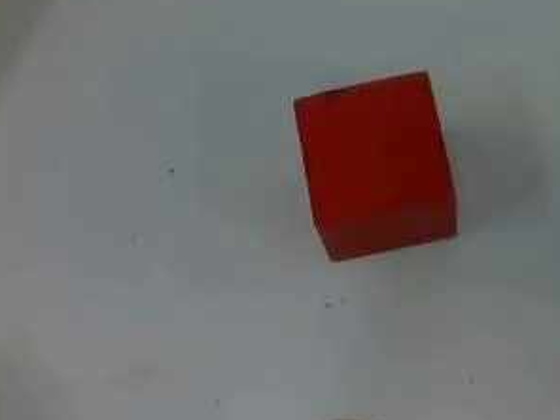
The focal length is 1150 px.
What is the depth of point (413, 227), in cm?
41.5
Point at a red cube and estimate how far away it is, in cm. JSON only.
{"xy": [379, 175], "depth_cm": 39.7}
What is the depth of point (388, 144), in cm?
40.0
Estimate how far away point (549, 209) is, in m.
0.442
